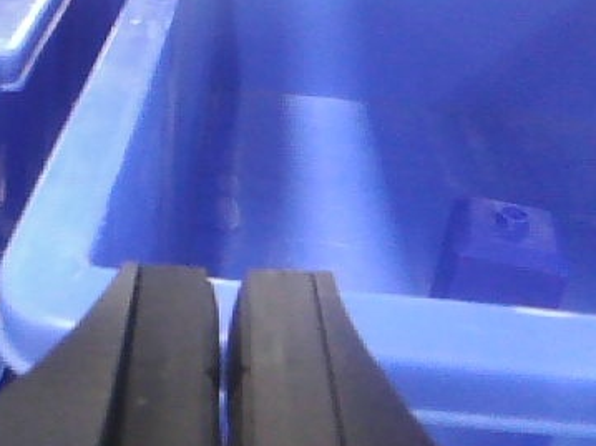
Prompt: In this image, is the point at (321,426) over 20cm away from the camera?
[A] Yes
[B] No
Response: B

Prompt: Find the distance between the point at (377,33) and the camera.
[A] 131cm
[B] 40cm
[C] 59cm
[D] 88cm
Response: C

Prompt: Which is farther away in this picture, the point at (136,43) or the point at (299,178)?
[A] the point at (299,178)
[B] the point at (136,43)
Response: A

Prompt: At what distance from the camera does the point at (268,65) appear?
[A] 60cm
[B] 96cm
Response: A

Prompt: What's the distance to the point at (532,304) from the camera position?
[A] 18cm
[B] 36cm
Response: B

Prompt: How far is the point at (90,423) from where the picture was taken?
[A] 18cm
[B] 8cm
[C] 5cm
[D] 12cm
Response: B

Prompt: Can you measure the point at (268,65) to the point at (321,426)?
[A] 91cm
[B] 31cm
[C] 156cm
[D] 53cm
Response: D

